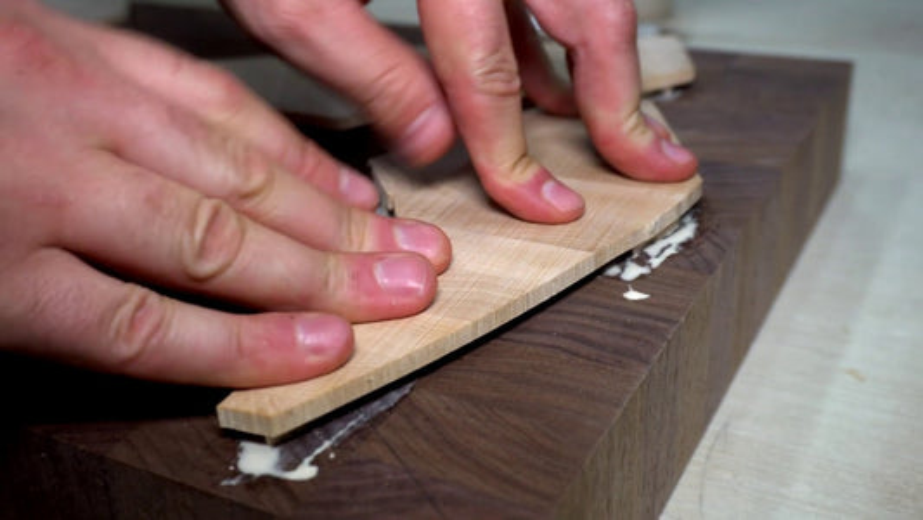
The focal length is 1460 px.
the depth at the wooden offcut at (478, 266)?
31.2 cm

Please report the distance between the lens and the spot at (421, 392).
28.1 cm

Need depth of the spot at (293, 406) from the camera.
26.4 cm

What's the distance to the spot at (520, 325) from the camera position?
30.3 cm

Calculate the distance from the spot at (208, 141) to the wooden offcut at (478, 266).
6.3 cm

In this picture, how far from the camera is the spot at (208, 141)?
29.4 cm

